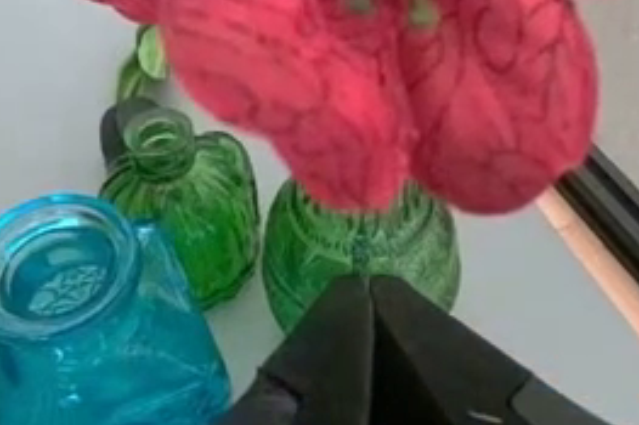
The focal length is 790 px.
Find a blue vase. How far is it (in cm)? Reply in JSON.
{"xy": [100, 360], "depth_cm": 21.3}
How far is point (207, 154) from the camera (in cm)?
31.8
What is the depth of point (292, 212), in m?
0.27
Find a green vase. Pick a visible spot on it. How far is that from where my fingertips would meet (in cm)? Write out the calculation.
Where the fingertips would meet: pixel (372, 307), depth ≈ 10.9 cm
Green vase: pixel (326, 244), depth ≈ 26.1 cm
Forward = object depth − fingertip depth = 26.1 − 10.9 = 15.2 cm
Right of the fingertips ≈ 0.0 cm
Down from the fingertips ≈ 0.5 cm
Distance = √(forward² + right² + down²) = √(15.2² + 0.0² + 0.5²) = 15.2 cm
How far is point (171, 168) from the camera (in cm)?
30.2
